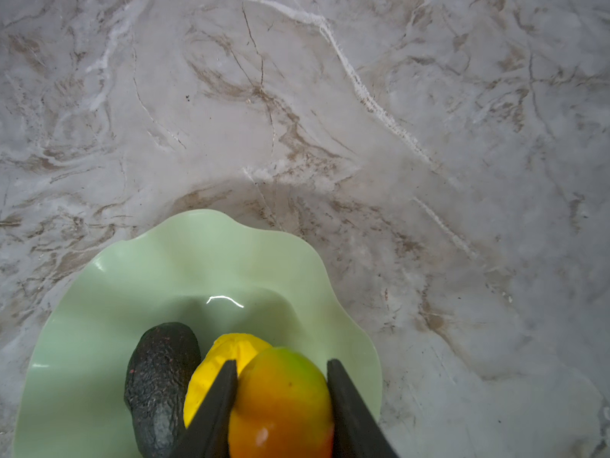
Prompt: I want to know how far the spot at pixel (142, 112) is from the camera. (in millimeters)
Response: 250mm

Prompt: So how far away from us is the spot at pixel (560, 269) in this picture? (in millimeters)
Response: 229mm

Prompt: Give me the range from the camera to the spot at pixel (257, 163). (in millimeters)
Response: 242mm

